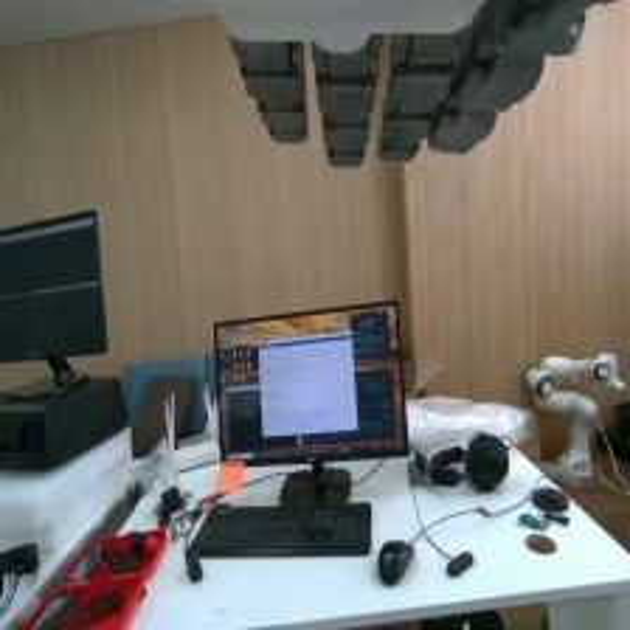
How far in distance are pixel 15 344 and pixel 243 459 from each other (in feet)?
2.592

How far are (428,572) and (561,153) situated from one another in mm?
2533

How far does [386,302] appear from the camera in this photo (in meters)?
1.058

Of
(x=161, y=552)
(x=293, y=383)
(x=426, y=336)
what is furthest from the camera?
(x=426, y=336)

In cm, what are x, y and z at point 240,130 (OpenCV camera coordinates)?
(-54.7, -96.0, 267.8)

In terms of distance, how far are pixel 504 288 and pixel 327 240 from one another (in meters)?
1.199

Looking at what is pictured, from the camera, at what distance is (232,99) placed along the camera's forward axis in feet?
8.769

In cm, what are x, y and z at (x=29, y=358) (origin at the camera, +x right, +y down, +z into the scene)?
(-90.6, 10.6, 119.5)

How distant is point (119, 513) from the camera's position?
1203mm

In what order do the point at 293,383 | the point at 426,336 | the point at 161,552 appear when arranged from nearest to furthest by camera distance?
the point at 161,552
the point at 293,383
the point at 426,336

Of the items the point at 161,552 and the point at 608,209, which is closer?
the point at 161,552

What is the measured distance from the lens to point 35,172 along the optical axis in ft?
8.880

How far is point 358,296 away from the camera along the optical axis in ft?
8.963

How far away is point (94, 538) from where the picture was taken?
105.8cm

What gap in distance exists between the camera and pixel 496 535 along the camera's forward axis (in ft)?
2.809

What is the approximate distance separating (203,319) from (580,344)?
2.601 m

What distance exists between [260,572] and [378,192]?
221.6 cm

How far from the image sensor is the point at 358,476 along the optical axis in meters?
1.146

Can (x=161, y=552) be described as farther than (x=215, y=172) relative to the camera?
No

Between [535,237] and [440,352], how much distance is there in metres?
0.867

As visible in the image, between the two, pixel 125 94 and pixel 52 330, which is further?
pixel 125 94

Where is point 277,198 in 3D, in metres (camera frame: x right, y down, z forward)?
(-0.293, -0.607, 2.697)

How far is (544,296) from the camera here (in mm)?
2563
